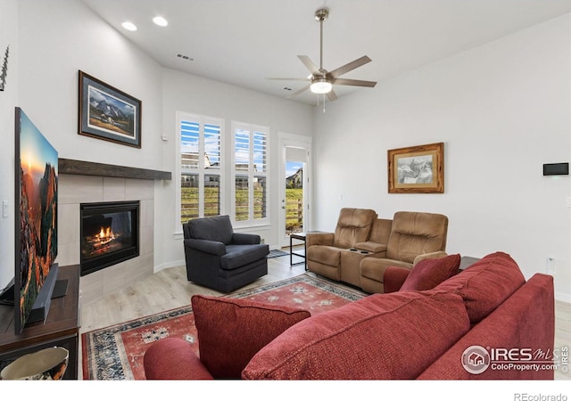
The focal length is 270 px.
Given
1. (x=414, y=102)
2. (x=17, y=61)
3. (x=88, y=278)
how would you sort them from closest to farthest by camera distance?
(x=17, y=61)
(x=88, y=278)
(x=414, y=102)

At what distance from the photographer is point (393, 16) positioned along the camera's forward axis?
10.1 ft

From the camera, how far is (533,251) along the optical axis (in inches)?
129

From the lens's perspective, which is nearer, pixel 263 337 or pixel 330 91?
pixel 263 337

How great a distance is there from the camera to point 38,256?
54.4 inches

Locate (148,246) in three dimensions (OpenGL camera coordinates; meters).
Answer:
(-2.04, -0.69, -4.03)

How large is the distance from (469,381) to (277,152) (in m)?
5.44

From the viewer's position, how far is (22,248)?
3.55 ft

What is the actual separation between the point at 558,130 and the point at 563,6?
130 centimetres

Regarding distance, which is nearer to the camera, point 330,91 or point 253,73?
point 330,91

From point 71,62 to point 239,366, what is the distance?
3.49 metres

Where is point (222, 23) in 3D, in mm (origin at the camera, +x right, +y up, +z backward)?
(-752, 2118, -3230)

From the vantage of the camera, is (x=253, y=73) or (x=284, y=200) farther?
(x=284, y=200)

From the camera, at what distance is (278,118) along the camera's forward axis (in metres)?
5.84

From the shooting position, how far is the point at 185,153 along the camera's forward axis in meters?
4.62

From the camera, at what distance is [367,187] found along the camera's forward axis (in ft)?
17.2

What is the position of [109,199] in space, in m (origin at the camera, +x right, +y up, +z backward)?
(-2.16, 0.02, -3.31)

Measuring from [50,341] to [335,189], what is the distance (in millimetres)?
5238

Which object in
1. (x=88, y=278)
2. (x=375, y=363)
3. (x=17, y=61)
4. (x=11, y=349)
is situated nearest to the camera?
(x=375, y=363)

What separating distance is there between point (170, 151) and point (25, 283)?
3.61 meters

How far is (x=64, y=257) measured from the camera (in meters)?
2.75

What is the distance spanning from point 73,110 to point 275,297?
302cm

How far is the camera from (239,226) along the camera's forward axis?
17.2 ft
